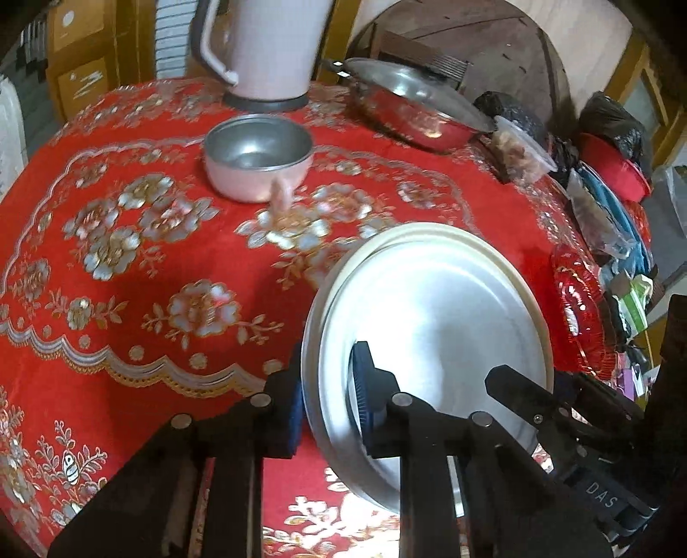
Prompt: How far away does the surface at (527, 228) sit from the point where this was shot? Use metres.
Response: I'd say 0.338 meters.

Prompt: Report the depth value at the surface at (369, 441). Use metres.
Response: Around 0.068 meters.

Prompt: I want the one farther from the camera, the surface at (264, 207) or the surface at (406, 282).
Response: The farther one is the surface at (264, 207).

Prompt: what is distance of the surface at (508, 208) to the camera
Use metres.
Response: 0.350 meters or so.

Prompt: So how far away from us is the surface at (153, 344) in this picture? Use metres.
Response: Close to 0.147 meters.

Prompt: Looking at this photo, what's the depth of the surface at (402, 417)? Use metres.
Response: 0.070 meters or so.

